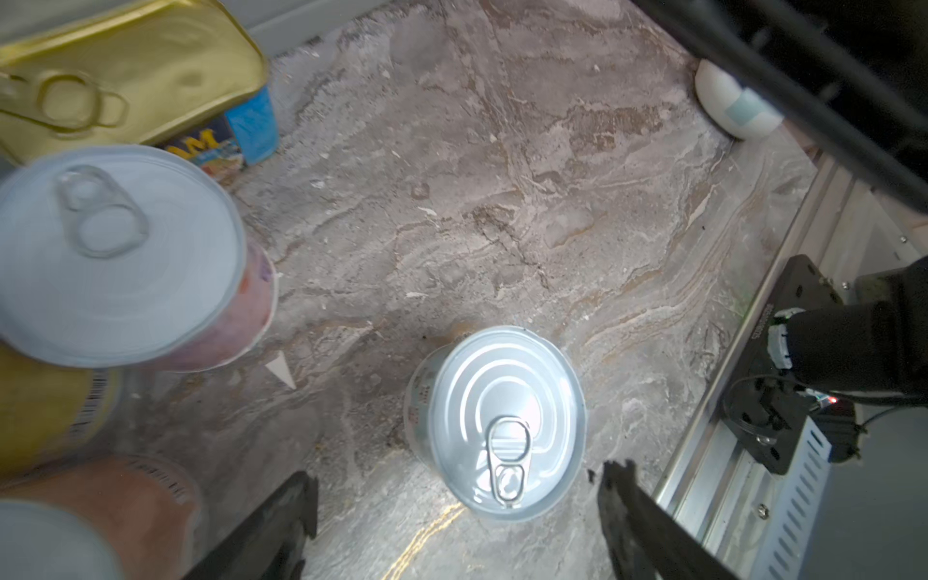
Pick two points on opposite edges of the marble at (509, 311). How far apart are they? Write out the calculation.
True size ≈ 34.5 cm
Edge pixels: (243, 173), (694, 408)
Apparent size = √((694 - 243)² + (408 - 173)²) = 509 px
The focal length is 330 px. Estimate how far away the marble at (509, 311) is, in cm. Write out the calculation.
Distance from the camera = focal length · true size / apparent size = 330 · 34.5 / 509 = 22.4 cm
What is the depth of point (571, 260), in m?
0.244
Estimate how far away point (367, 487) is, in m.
0.173
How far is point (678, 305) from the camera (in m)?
0.268
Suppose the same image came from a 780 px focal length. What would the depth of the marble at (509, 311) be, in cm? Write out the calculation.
Distance from the camera = focal length · true size / apparent size = 780 · 34.5 / 509 = 52.9 cm
